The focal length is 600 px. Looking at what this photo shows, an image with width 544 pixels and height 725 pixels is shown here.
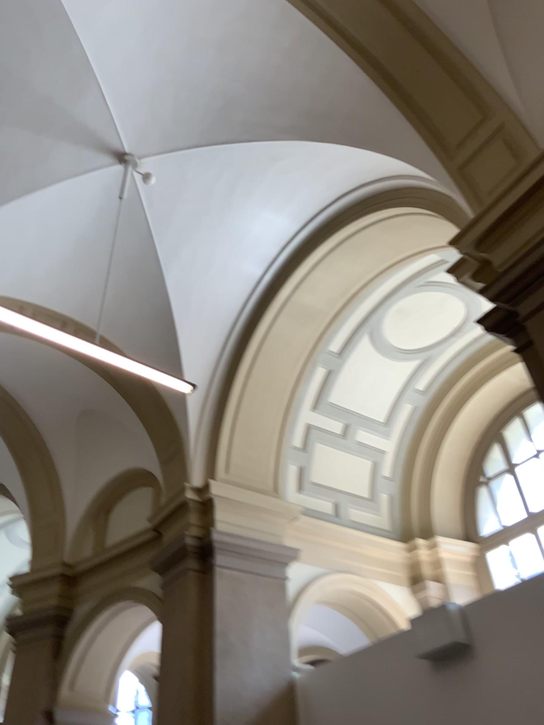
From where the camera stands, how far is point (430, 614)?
4426mm

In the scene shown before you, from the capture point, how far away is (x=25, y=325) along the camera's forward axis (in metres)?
3.76

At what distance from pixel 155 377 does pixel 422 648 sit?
2.70 meters

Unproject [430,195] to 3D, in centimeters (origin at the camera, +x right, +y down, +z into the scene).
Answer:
(117, -123, 448)

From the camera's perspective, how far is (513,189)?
3.55 m

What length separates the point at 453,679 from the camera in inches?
161

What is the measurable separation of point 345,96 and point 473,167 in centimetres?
123

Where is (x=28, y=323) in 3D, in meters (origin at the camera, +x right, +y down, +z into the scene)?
(-1.54, -0.24, 3.79)

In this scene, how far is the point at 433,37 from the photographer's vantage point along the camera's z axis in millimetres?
4086

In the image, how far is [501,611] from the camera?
4012mm

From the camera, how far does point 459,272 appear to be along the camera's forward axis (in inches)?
152

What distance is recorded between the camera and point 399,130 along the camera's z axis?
4402 mm

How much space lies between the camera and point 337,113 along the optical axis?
4684mm

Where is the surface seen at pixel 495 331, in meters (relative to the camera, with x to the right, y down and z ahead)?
(1.37, -0.18, 3.69)
